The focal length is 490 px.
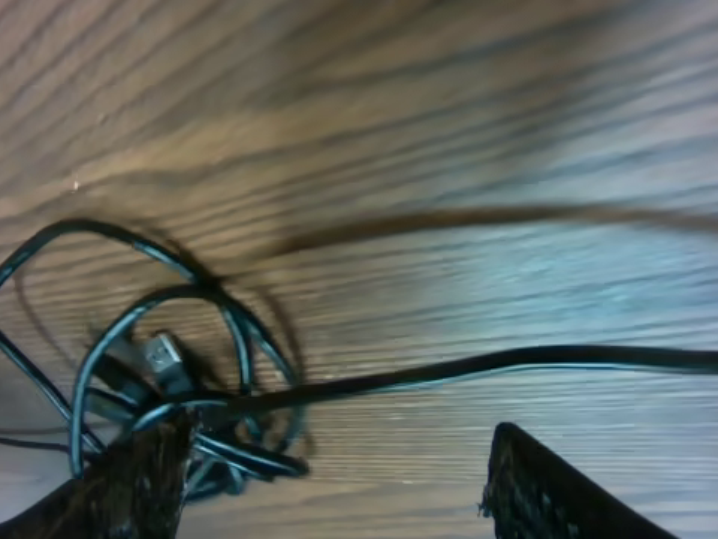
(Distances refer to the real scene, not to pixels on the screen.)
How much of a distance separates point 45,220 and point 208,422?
0.096 metres

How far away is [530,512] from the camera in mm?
78

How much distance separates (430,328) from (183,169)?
87 mm

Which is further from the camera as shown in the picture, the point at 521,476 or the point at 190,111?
the point at 190,111

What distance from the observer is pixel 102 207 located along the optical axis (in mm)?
154

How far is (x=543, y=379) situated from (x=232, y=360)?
0.360ft

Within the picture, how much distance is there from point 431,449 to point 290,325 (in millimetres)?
73

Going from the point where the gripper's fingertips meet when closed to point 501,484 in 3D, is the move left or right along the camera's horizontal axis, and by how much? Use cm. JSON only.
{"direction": "right", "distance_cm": 2.9}

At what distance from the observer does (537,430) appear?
16.4 cm

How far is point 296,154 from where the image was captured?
4.97 inches

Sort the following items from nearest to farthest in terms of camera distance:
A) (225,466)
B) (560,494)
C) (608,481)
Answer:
(560,494) → (608,481) → (225,466)

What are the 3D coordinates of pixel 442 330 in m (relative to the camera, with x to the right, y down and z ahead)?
(0.025, 0.018, 0.149)

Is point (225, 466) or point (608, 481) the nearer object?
point (608, 481)

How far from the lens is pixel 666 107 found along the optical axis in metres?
0.099

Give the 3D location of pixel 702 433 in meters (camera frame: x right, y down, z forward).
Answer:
(0.102, 0.049, 0.147)

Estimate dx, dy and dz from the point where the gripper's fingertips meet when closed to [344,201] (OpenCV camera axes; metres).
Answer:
(0.000, -0.053, 0.036)

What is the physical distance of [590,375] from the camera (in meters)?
0.145

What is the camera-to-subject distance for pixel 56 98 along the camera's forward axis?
0.440 ft

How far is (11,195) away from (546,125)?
170mm

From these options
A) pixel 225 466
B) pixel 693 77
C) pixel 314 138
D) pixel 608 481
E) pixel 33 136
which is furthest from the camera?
pixel 225 466

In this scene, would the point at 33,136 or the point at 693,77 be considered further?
the point at 33,136

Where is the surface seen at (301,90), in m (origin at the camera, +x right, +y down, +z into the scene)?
(-0.014, -0.043, 0.116)

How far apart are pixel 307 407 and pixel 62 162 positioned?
0.120 meters

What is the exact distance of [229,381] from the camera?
0.192 metres

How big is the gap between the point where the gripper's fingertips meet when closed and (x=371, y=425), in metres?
0.094

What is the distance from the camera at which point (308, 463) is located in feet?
0.698

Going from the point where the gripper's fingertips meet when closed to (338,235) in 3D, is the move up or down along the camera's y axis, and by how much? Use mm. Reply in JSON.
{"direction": "up", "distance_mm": 44}
